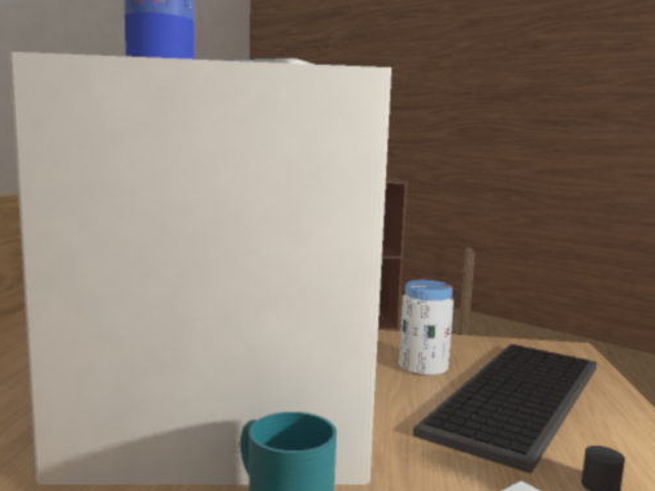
What's the depth to the jar at (426, 327)? No need to be exact.
82 cm

I need to know if the cylinder at (603, 470) is closer than 23 cm to the camera. (Y/N)
N

Please tell me the depth of the surface at (261, 142) as seen from the camera. No need to be exact.
51 cm

Could you estimate how far the surface at (55, 126) is from the camera? No need to be exact.
50 cm

Not the pixel distance, the real one: how far is the jar at (426, 327) from the mug at (290, 479)? No need to be exact.
41 cm

In this picture, how far from the camera is the mug at (290, 479)? No need to be exact.
46 cm

How far is the surface at (134, 460) from me, looking through this camera? No need to be exact.
55 cm

